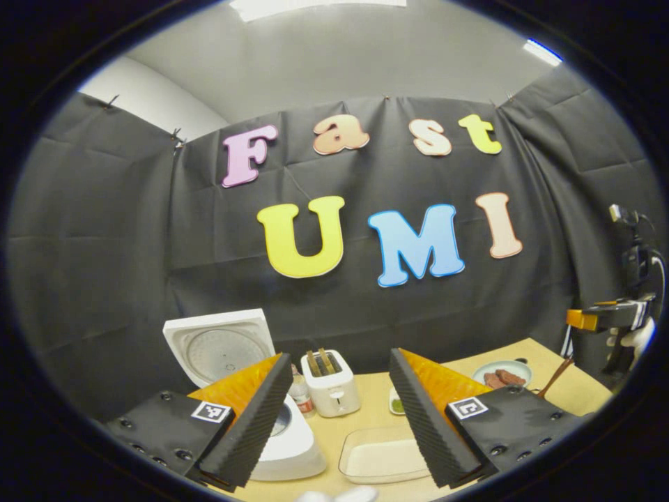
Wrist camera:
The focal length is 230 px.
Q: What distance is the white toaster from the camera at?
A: Approximately 499 mm.
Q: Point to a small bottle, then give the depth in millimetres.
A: (x=301, y=397), 501 mm
